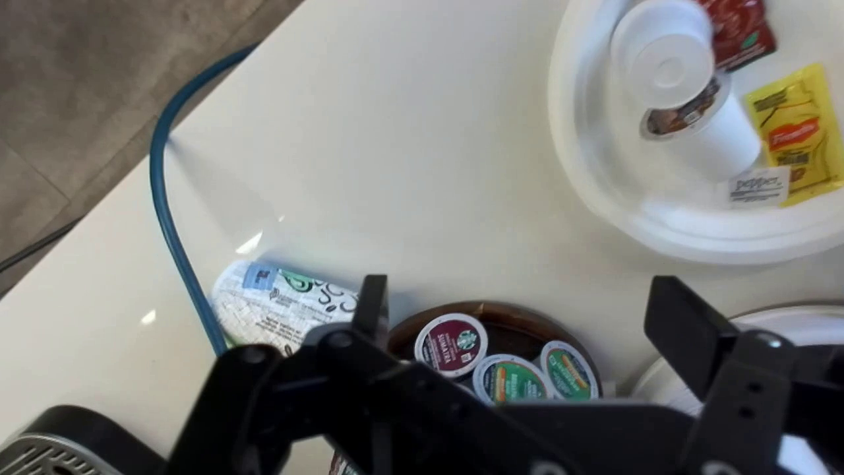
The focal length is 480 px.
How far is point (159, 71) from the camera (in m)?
1.288
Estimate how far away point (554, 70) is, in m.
0.273
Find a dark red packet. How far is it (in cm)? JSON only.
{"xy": [742, 32], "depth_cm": 25.3}
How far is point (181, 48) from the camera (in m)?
1.244
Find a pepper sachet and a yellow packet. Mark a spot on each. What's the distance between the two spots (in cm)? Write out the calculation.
Pepper sachet: at (759, 185), depth: about 29.0 cm
Yellow packet: at (801, 132), depth: about 27.4 cm
Difference across the image: about 3.1 cm
Depth difference = 29.0 - 27.4 = 1.6 cm
Distance = sqrt(difference across the image^2 + depth difference^2) = sqrt(3.1^2 + 1.6^2) = 3.5 cm
